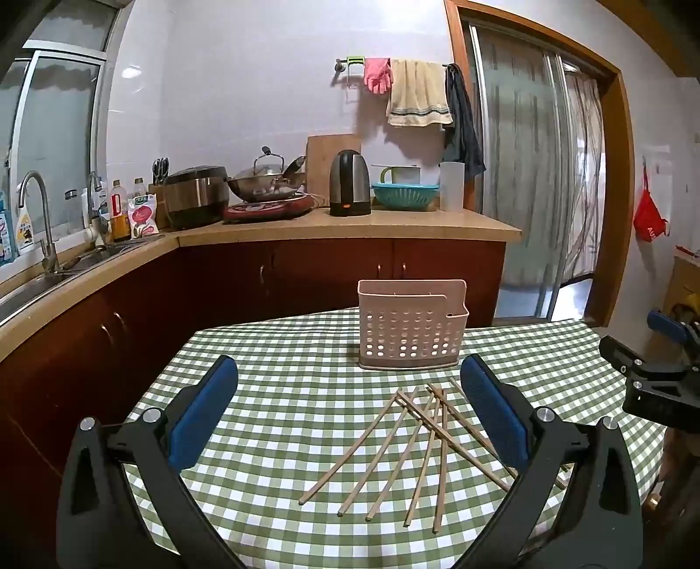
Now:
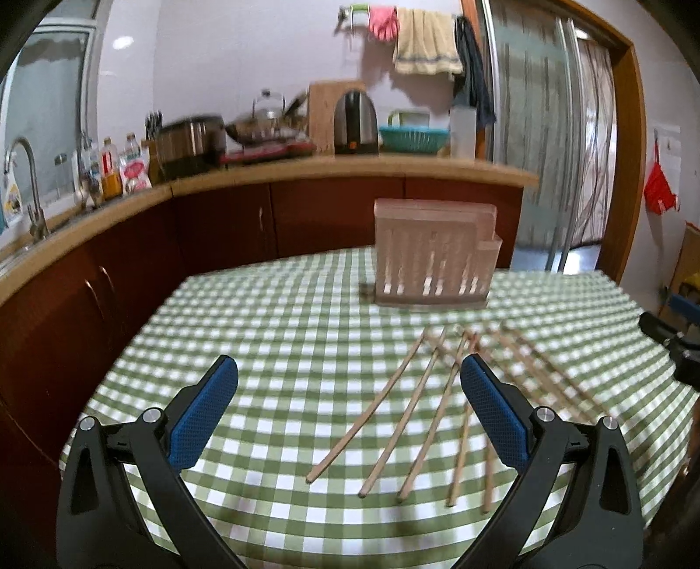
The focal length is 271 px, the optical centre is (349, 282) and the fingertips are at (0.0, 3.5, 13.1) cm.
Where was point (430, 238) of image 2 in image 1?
[405, 311]
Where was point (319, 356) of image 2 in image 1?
[311, 409]
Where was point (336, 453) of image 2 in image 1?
[322, 483]
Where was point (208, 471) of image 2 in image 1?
[223, 494]
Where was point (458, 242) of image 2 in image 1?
[430, 313]
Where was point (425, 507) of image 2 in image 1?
[387, 525]
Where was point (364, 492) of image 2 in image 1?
[341, 512]
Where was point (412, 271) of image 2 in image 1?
[390, 339]
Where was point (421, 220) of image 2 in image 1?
[397, 296]
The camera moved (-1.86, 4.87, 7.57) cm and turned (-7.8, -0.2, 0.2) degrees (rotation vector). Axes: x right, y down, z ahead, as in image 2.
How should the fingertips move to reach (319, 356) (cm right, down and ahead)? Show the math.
Same point in image 1: (311, 409)
Lens distortion: too large to triangulate
Depth ~ 31.8 cm
Right of the camera ~ -3.7 cm
Down from the camera ~ 9.0 cm
From the fingertips = (right, down, depth) - fingertips = (-3.7, 9.0, 31.8) - (0.0, 3.5, 13.1) = (-3.7, 5.5, 18.7) cm
Between the fingers? no
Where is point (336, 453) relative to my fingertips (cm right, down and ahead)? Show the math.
Same point in image 1: (322, 483)
Lens distortion: too large to triangulate
Depth ~ 20.4 cm
Right of the camera ~ -1.2 cm
Down from the camera ~ 15.1 cm
From the fingertips = (right, down, depth) - fingertips = (-1.2, 15.1, 20.4) - (0.0, 3.5, 13.1) = (-1.2, 11.6, 7.3) cm
Between the fingers? no
